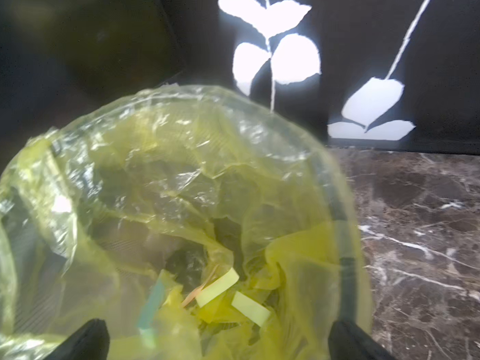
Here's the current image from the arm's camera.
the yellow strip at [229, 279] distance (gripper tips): 24.0 centimeters
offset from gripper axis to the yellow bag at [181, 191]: 4.3 centimeters left and 2.7 centimeters down
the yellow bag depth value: 27.4 centimeters
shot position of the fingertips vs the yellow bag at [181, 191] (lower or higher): lower
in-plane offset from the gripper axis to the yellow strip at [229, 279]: 1.7 centimeters right and 15.4 centimeters down
